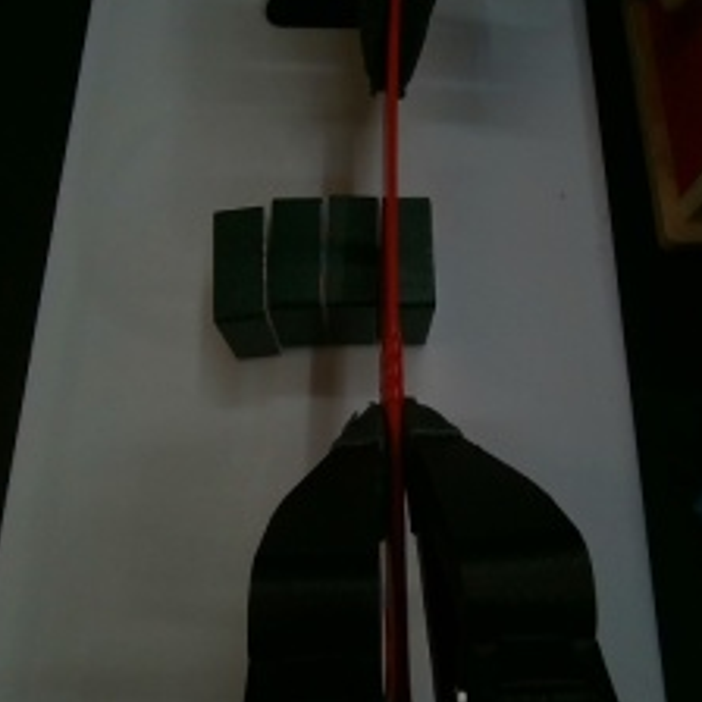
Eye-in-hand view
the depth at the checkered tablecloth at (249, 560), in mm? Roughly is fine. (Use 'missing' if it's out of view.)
missing
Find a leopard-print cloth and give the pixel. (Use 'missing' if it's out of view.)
missing
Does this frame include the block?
Yes.
